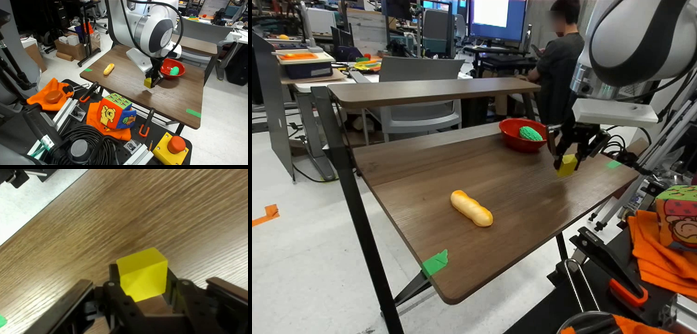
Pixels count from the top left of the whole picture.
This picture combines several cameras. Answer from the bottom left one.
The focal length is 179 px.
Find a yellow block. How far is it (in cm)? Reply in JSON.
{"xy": [144, 280], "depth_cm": 14.3}
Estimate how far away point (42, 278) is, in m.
0.212
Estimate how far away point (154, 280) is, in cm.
14.4
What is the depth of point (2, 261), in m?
0.204
